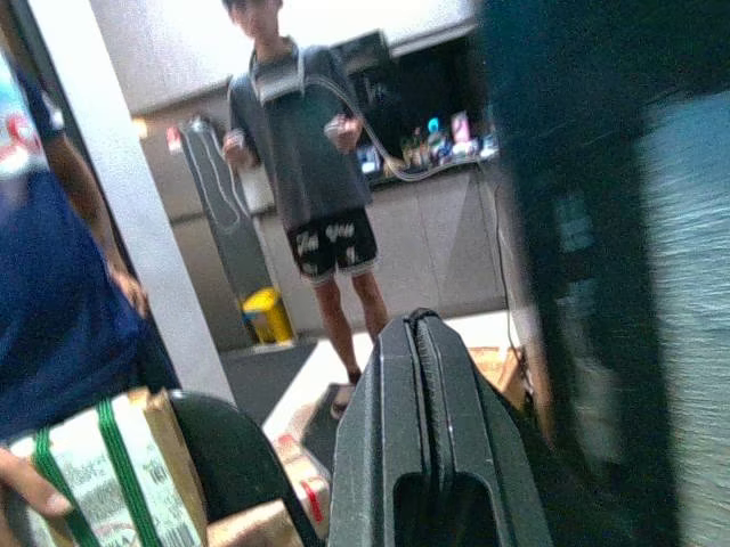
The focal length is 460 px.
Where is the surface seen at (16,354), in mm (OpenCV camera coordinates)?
(-426, 106, 558)

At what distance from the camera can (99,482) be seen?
41.0 cm

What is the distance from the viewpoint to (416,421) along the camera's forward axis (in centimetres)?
7.3

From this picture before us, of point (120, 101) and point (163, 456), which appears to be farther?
point (120, 101)

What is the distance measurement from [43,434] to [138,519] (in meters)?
0.120

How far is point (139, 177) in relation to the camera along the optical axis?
1107 mm

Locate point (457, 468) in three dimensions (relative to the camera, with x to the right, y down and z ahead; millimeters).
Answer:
(13, 29, 65)

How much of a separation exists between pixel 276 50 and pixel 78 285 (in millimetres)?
818

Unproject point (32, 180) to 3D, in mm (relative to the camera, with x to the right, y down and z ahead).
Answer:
(-447, -117, 613)

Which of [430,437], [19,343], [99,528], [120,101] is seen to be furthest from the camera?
[120,101]

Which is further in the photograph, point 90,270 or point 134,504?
point 90,270

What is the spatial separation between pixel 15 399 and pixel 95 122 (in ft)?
2.215

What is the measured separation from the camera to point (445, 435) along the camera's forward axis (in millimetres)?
70

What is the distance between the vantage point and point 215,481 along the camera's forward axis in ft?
1.593

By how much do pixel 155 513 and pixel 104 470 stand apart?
61mm

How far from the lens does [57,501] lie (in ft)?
1.293

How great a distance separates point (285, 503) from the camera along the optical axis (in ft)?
1.757

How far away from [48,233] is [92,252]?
0.074 meters

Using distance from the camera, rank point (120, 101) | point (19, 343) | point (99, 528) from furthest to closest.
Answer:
point (120, 101) → point (19, 343) → point (99, 528)

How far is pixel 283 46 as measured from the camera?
3.872ft

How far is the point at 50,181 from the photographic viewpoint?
0.646 m

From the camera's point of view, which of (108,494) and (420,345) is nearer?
(420,345)

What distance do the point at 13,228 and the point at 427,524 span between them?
682 millimetres
